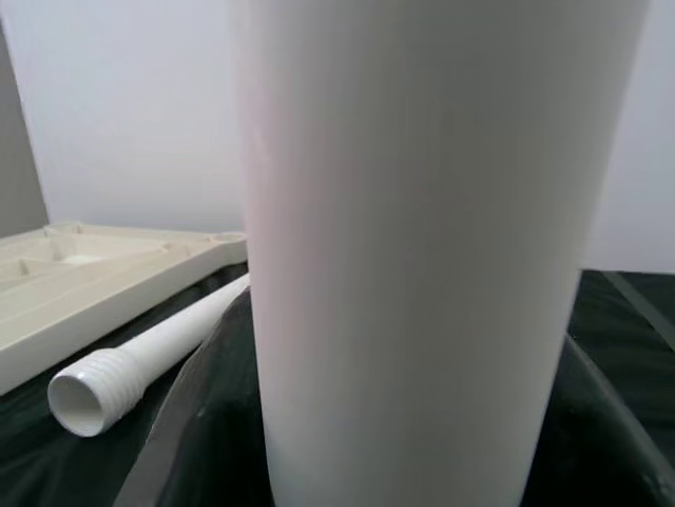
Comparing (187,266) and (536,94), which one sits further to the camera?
(187,266)

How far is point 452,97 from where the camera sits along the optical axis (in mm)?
47

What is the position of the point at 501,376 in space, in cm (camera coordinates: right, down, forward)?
(2.3, 1.9, 6.1)

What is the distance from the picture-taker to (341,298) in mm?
58

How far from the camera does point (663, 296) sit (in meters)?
0.448

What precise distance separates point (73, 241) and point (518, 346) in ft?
2.382

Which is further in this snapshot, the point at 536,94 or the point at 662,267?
the point at 662,267

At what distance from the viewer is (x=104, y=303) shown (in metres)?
0.416

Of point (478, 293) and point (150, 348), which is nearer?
point (478, 293)

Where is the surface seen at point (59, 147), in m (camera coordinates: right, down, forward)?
(-0.500, -0.178, 0.763)

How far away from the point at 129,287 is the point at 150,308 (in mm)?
32

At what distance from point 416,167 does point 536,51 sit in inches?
0.68

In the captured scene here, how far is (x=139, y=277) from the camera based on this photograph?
1.647ft

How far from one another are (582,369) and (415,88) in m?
0.053

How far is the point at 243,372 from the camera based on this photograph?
0.205 feet

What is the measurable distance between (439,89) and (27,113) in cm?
94.1

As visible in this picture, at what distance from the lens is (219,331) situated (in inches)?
2.76

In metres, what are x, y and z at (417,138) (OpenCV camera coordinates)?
(0.009, -0.012, 0.049)

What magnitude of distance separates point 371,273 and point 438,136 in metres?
0.019

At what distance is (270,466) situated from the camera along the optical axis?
0.063m

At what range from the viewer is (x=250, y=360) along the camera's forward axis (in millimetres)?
64

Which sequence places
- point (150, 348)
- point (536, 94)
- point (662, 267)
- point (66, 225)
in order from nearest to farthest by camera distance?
point (536, 94) → point (150, 348) → point (662, 267) → point (66, 225)

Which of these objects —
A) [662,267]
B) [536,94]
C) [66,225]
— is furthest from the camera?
[66,225]
